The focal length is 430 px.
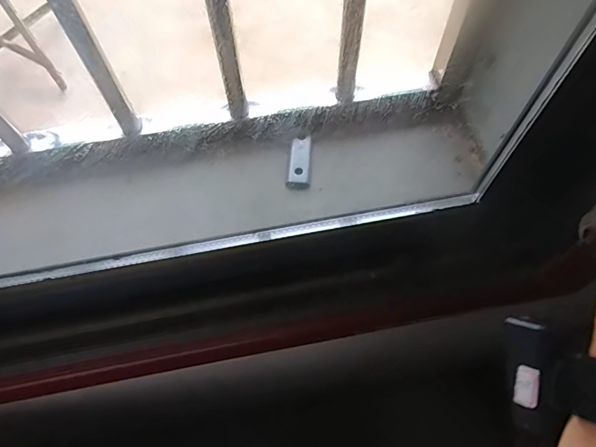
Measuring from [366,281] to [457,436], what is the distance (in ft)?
2.64

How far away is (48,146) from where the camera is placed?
0.48 meters

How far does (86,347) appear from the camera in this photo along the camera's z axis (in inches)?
14.49

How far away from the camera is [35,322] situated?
0.35m

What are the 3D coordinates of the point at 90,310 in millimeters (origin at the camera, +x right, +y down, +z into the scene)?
(-176, 74, 361)

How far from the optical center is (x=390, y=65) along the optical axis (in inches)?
83.50

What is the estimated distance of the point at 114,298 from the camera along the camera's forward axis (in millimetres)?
363

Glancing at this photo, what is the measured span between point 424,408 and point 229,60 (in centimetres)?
98.0

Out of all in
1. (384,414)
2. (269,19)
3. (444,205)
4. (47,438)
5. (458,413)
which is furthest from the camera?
(269,19)

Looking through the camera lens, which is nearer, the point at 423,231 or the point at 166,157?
the point at 423,231

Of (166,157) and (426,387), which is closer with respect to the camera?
(166,157)

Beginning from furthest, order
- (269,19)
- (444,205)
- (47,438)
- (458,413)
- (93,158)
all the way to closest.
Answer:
(269,19) → (458,413) → (47,438) → (93,158) → (444,205)

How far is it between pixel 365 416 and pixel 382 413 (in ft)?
0.16

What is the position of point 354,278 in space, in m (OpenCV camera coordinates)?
(0.050, 0.050, 0.382)

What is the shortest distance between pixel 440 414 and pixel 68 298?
0.96 metres

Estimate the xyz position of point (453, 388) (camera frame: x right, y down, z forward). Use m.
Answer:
(0.379, 0.404, 1.039)

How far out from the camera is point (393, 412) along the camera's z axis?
1113mm

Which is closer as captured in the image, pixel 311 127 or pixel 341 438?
pixel 311 127

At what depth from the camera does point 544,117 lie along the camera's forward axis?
0.26 metres

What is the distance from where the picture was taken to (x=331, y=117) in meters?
0.50

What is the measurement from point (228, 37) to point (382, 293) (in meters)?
0.28

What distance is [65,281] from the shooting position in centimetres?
33.6

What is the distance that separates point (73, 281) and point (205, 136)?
0.725 ft
